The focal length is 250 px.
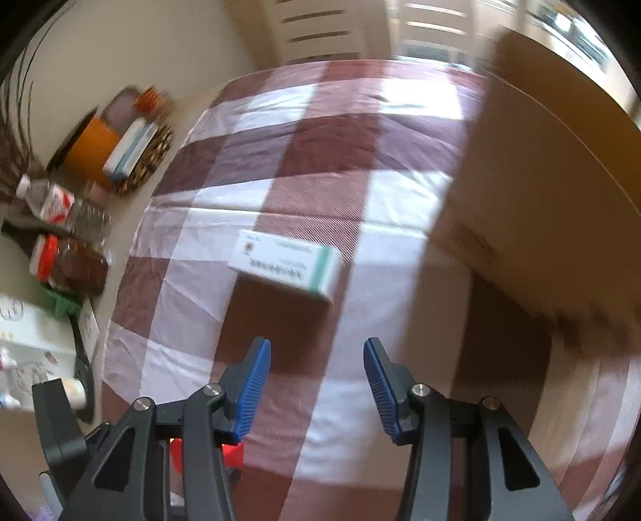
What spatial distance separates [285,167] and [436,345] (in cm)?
23.9

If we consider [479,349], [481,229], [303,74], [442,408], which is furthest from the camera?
[303,74]

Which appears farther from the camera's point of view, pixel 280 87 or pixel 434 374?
pixel 280 87

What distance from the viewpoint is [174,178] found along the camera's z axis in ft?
1.03

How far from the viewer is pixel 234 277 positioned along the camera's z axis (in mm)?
237

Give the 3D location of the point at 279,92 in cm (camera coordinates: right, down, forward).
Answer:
(-5.9, -30.2, 31.6)

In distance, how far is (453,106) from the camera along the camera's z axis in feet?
0.78

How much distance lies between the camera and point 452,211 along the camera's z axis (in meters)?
0.15

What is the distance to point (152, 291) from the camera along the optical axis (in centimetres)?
26.2

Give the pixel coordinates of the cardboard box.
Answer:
(541,200)

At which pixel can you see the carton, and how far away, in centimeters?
(287, 267), 19.2 centimeters

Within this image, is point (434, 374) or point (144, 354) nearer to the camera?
point (434, 374)

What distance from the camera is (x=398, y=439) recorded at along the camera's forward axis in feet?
0.22

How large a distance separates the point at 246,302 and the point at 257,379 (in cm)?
13.7

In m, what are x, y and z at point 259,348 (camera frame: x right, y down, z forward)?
(-0.026, 0.032, 0.108)

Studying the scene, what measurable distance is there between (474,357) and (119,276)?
0.46 metres

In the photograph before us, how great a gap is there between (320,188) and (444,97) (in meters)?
0.24

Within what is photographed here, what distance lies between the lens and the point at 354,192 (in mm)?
232

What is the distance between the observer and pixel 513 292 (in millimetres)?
156
